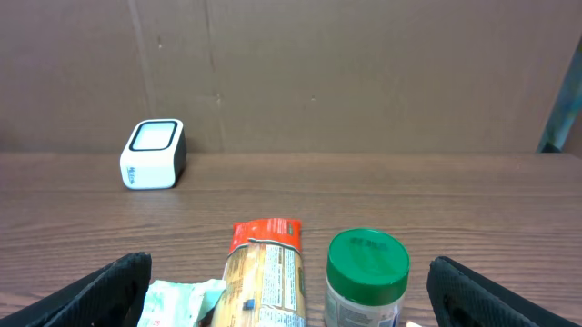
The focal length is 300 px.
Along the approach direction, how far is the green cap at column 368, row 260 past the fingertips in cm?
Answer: 10.9cm
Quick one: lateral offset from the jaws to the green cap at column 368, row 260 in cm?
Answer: right: 6.3cm
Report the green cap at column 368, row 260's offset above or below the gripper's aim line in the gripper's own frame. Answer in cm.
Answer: down: 9.7cm
